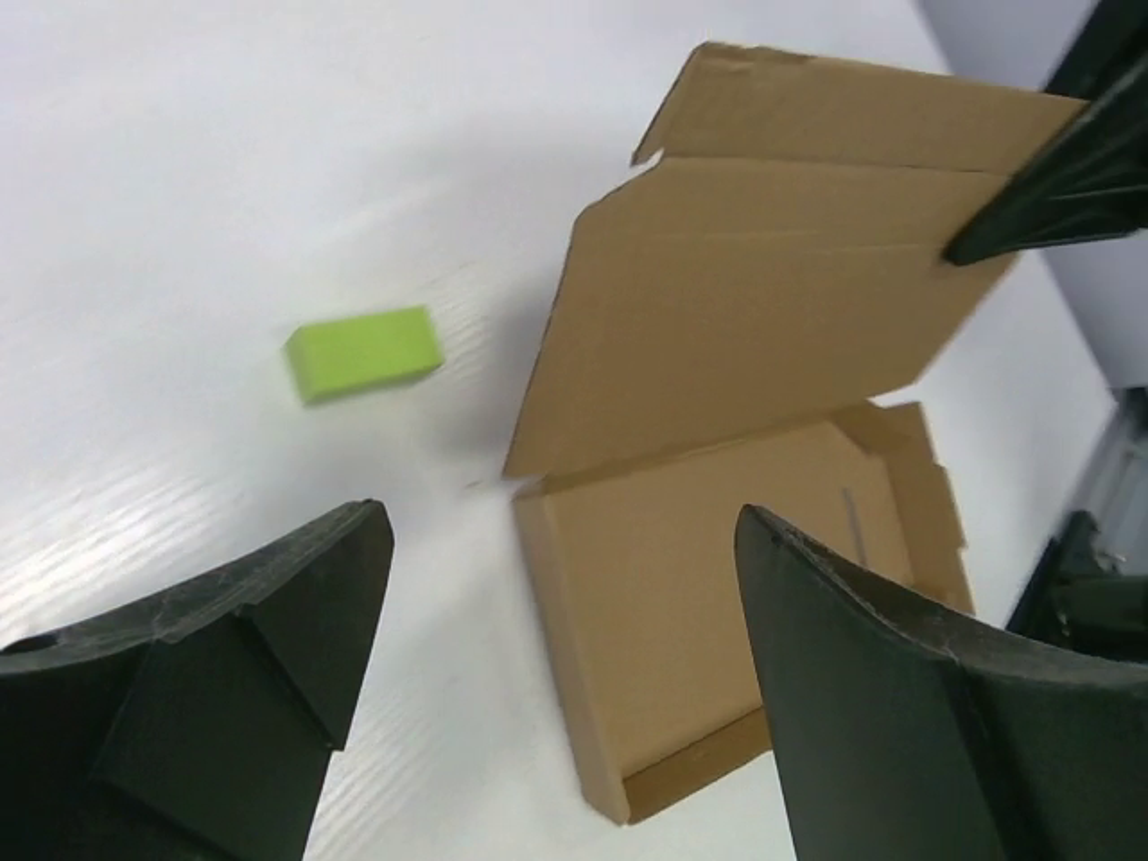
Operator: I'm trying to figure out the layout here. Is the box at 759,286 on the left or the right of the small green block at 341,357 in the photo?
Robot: right
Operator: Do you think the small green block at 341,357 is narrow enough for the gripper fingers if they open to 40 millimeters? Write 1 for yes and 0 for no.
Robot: 1
